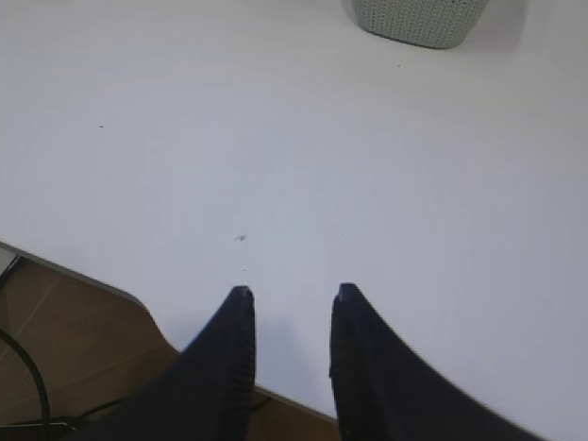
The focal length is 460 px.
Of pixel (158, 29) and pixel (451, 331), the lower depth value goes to pixel (451, 331).
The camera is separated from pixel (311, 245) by 36.9 cm.
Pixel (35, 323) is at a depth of 116.1 cm.
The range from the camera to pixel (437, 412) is 6.8 cm.
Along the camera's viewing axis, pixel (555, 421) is 30.7 cm out.
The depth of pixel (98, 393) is 108.4 cm.
